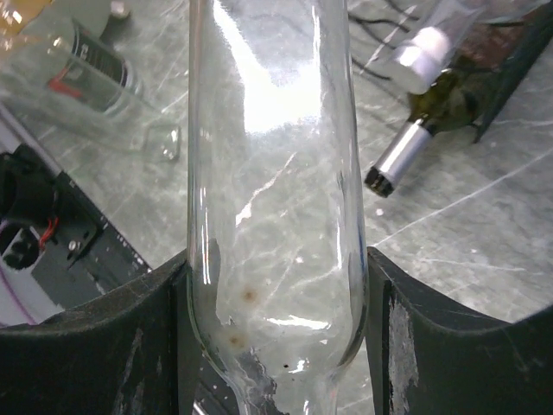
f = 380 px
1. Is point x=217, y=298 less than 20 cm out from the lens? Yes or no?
yes
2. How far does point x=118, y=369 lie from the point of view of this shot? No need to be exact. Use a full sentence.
In camera coordinates, point x=118, y=369 has a depth of 7 cm.
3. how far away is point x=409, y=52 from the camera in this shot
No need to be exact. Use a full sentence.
The range from the camera to point x=409, y=52 is 23 cm.
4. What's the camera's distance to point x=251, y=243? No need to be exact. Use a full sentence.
By my estimate, point x=251, y=243 is 12 cm from the camera.
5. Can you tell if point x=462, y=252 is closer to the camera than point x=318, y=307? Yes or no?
no
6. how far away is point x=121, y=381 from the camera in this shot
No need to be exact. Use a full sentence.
In camera coordinates, point x=121, y=381 has a depth of 7 cm.
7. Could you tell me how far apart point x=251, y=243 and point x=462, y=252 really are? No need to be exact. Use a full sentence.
The direct distance between point x=251, y=243 and point x=462, y=252 works out to 30 cm.
